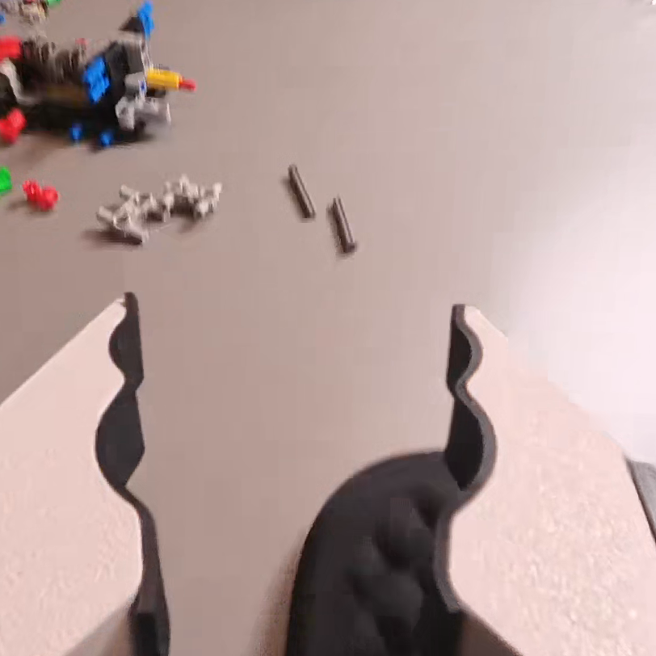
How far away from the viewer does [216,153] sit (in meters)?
0.318

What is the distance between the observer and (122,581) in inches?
2.75

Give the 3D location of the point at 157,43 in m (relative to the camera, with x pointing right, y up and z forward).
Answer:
(-0.101, 0.163, 0.383)

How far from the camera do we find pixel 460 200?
0.299m

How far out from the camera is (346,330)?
0.818 ft

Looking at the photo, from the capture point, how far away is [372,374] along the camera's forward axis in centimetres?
23.6

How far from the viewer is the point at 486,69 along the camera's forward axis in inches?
14.54

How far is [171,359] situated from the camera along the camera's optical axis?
0.782 ft

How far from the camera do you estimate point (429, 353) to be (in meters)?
0.242

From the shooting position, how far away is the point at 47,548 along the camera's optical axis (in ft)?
0.241
